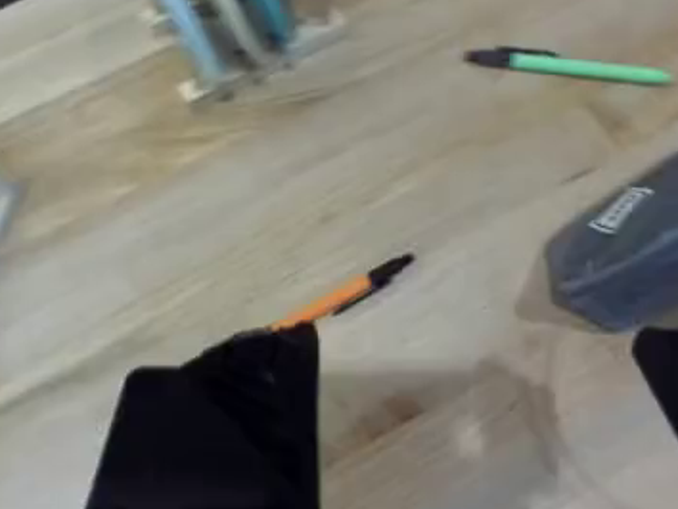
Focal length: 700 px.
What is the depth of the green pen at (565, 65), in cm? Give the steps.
Real size ≈ 14.6 cm
Endpoints: (466, 53), (671, 78)
Size in the image = √((671 - 466)² + (78 - 53)²) = 207 px
Distance = focal length × real size / size in the image = 700 × 14.6 / 207 = 49.4 cm
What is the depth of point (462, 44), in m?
0.510
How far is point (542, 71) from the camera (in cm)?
50.1
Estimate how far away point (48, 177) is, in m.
0.492
